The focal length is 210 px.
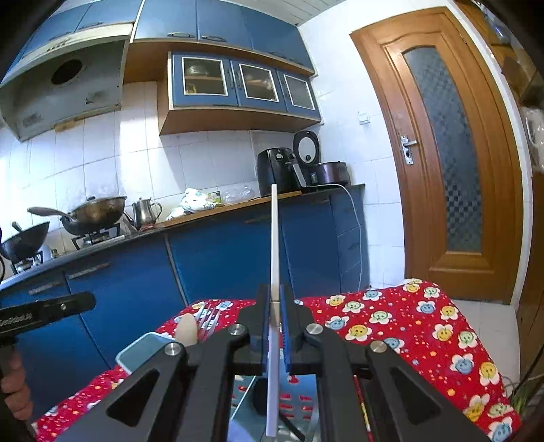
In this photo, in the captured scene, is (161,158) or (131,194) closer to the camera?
(131,194)

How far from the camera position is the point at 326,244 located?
110.0cm

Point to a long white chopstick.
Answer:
(274, 245)

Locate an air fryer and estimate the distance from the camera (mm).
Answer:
(275,172), 1116 mm

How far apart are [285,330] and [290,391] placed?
0.110 metres

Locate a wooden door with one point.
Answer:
(449, 163)

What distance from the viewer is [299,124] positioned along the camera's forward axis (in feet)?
4.563

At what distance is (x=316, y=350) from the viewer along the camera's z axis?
0.233 feet

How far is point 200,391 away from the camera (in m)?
0.045

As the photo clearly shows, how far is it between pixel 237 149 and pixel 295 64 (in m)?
0.791

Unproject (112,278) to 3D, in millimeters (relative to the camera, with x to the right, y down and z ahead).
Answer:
(-485, 129, 486)

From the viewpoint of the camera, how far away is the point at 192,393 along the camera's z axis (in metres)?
0.044

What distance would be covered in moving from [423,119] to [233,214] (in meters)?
1.185

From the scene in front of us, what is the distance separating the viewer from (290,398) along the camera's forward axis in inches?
5.62

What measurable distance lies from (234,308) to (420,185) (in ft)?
3.925

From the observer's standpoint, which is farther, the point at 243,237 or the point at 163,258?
the point at 243,237

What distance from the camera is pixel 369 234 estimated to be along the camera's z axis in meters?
1.381

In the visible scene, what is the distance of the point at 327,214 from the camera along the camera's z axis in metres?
1.093

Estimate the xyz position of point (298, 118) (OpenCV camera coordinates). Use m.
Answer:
(0.177, -0.816, 1.279)

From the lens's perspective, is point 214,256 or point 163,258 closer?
point 163,258
